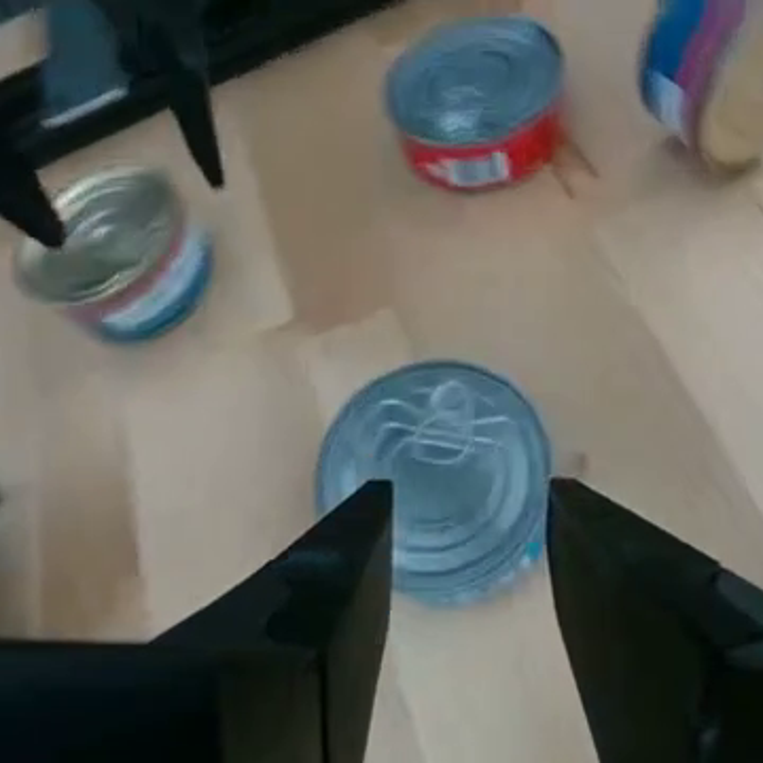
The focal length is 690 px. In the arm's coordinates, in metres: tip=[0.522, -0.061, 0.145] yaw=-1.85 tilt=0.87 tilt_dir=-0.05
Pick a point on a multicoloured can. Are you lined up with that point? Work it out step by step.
Multicoloured can: pixel (755, 62)
Going straight down, the gripper lands at: (558, 640)
Error right in the image ≈ 0.099 m
Error up in the image ≈ 0.196 m
Image right, in the arm's axes = (cos(yaw), sin(yaw)) = (cos(-1.85), sin(-1.85)) = (-0.276, -0.961)
Image up, in the arm's axes = (-sin(yaw), cos(yaw)) = (0.961, -0.276)
Move = error right * image right + error up * image up = 0.099 * (-0.276, -0.961) + 0.196 * (0.961, -0.276) = (0.161, -0.149) m
Goal = tip + move = (0.522, -0.061) + (0.161, -0.149) = (0.683, -0.210) m
Distance to move = sqrt(0.161^2 + (-0.149)^2) = 0.219 m
Lined up (within 0.02 m)? 0.219 >= 0.02, so no
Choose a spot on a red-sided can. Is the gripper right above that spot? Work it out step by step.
Red-sided can: pixel (469, 96)
Going straight down, the gripper lands at: (558, 640)
Error right in the image ≈ -0.014 m
Error up in the image ≈ 0.238 m
Image right, in the arm's axes = (cos(yaw), sin(yaw)) = (cos(-1.85), sin(-1.85)) = (-0.276, -0.961)
Image up, in the arm's axes = (-sin(yaw), cos(yaw)) = (0.961, -0.276)
Move = error right * image right + error up * image up = -0.014 * (-0.276, -0.961) + 0.238 * (0.961, -0.276) = (0.233, -0.052) m
Goal = tip + move = (0.522, -0.061) + (0.233, -0.052) = (0.755, -0.113) m
Distance to move = sqrt(0.233^2 + (-0.052)^2) = 0.239 m
Lined up (within 0.02 m)? 0.239 >= 0.02, so no
